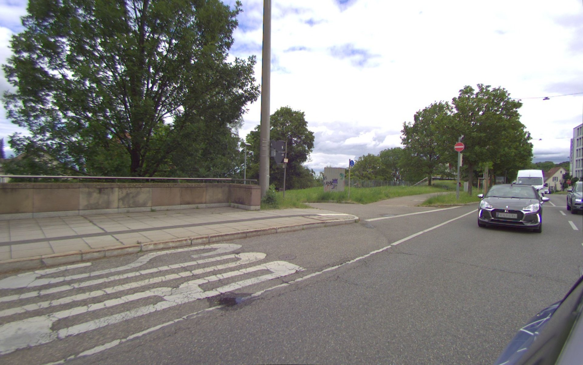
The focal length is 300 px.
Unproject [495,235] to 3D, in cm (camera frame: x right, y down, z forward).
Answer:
(570, 150, 829)

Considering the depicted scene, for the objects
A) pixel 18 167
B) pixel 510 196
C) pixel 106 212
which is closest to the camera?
pixel 106 212

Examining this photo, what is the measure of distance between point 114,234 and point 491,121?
2491 centimetres

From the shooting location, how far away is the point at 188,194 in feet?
35.7

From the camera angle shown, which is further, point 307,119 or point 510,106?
point 307,119

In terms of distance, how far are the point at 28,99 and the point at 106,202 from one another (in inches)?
287

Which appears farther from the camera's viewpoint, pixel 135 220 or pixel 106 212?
pixel 106 212

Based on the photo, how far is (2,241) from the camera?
5.38 metres

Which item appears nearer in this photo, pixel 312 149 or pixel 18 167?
pixel 18 167

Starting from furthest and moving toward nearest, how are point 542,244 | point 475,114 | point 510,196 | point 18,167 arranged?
point 475,114, point 18,167, point 510,196, point 542,244

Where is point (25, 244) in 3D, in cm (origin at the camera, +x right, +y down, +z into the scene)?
(-455, 109, 524)

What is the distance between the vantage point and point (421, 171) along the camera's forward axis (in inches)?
1943

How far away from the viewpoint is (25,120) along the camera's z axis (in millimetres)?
10962

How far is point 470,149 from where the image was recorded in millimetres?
23359

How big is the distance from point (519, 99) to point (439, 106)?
968 inches

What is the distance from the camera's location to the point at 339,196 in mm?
20680

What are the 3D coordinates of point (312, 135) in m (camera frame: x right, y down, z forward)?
(3.76, -6.29, 45.48)

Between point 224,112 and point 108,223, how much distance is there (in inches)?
296

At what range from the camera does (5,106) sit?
12809 millimetres

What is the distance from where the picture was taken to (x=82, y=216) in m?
8.32

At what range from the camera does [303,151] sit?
1754 inches

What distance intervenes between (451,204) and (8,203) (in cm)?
2033

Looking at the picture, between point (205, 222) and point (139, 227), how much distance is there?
5.23 ft
